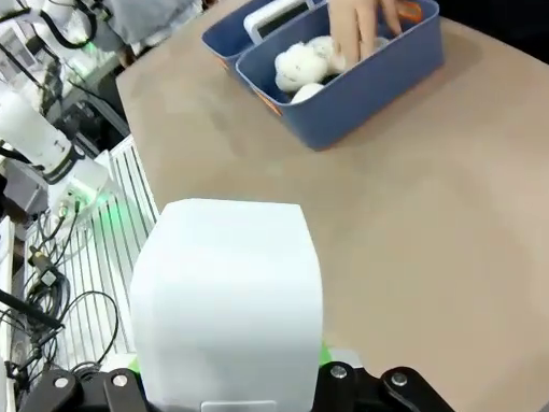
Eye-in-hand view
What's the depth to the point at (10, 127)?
74.3cm.
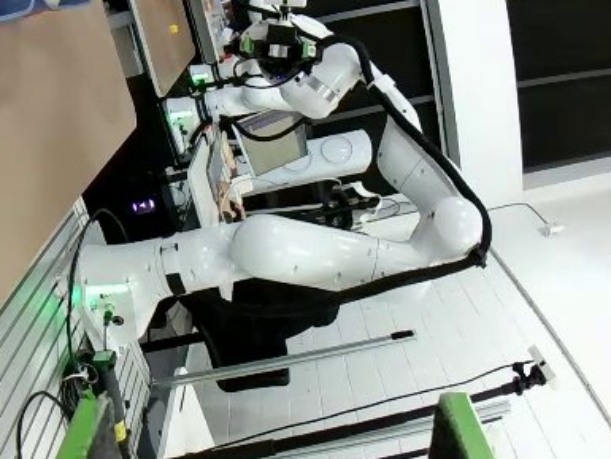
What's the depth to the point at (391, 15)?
406.9cm.
